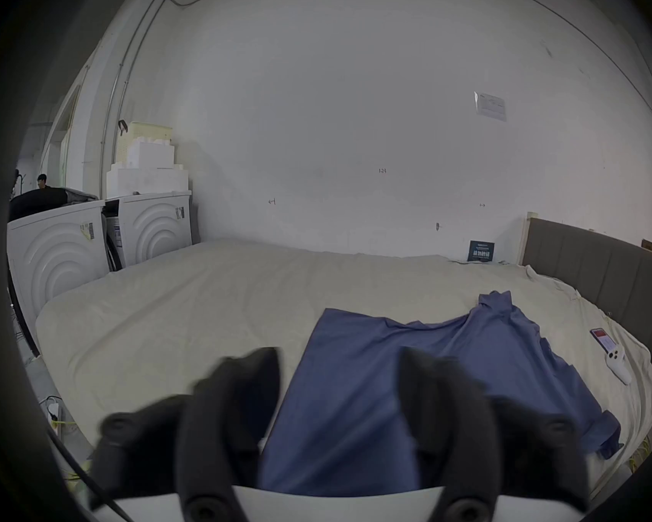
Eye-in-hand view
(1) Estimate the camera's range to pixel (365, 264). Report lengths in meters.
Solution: Approximately 0.962 meters.
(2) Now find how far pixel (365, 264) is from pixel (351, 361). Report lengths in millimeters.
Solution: About 624 millimeters apart.
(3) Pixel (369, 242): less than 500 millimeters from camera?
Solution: No
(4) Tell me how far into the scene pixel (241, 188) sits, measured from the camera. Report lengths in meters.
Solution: Approximately 1.285 meters.
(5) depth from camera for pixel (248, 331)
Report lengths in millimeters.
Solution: Depth: 458 millimeters.
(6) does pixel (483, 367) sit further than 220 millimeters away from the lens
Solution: Yes
